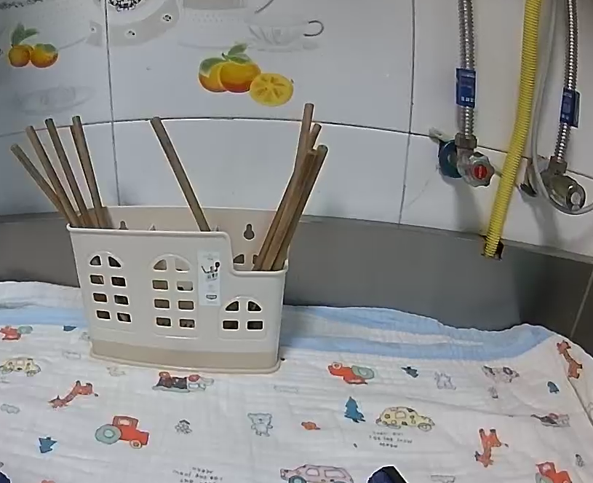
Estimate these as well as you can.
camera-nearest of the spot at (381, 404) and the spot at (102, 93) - the spot at (381, 404)
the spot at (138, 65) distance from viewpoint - 450 millimeters
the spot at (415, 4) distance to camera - 442 millimeters
